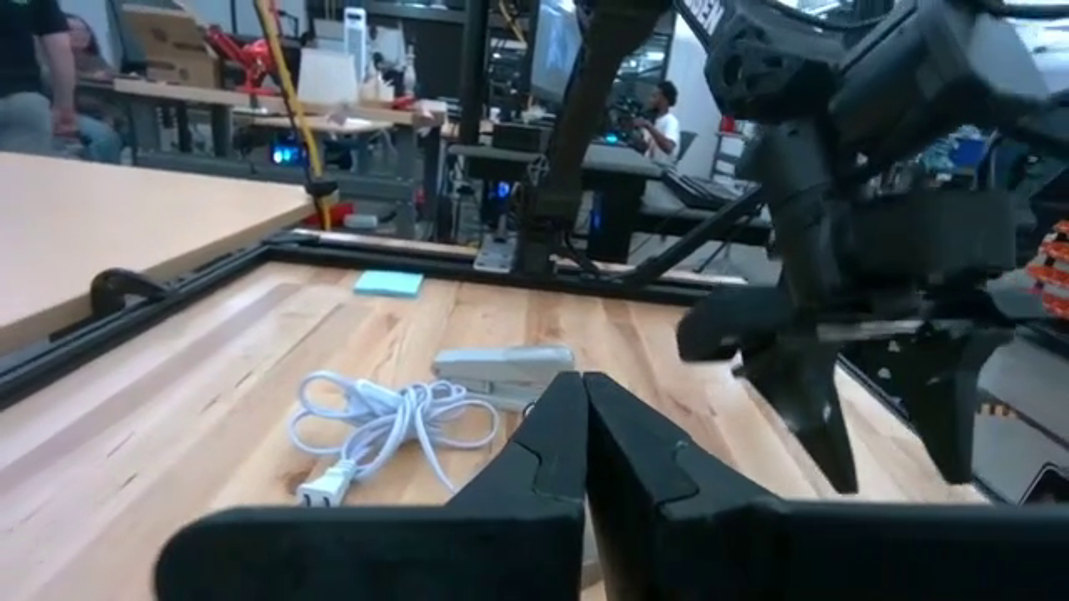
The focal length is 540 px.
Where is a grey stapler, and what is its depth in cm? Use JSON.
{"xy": [506, 374], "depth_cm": 43.1}
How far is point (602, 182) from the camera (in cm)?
111.4
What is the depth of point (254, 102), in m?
2.106
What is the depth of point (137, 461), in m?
0.333
